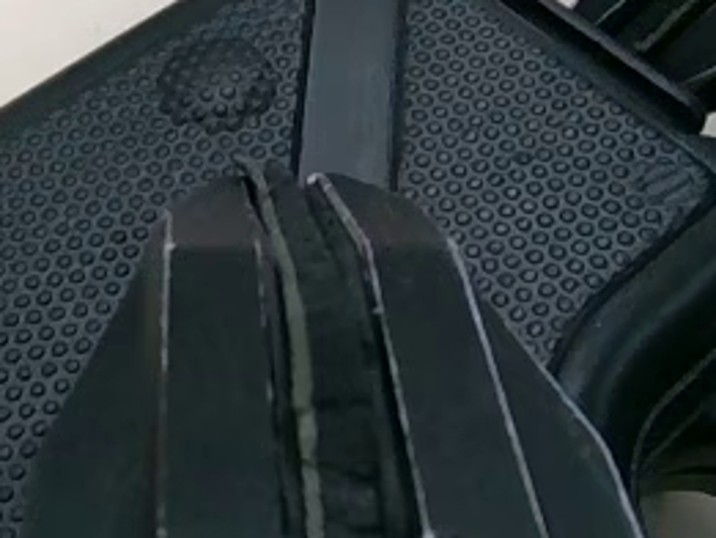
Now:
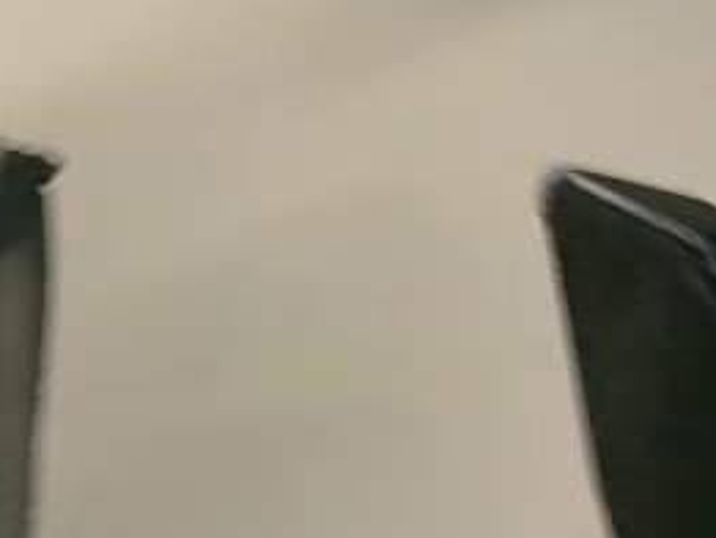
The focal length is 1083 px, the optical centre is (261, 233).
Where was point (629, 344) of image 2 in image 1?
on the gripper
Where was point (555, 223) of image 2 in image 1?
on the gripper
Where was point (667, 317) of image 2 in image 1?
on the gripper
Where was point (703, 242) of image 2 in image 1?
on the gripper
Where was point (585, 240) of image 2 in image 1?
on the gripper
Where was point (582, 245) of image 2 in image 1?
on the gripper
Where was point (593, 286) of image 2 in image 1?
on the gripper
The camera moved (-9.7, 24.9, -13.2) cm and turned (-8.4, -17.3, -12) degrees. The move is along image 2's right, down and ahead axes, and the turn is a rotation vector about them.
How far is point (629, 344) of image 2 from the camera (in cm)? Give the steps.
Same point in image 1: it moves with the camera, so can't triangulate
Depth ≈ 8.4 cm
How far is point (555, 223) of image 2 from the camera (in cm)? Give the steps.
Same point in image 1: it moves with the camera, so can't triangulate
Depth ≈ 10.1 cm
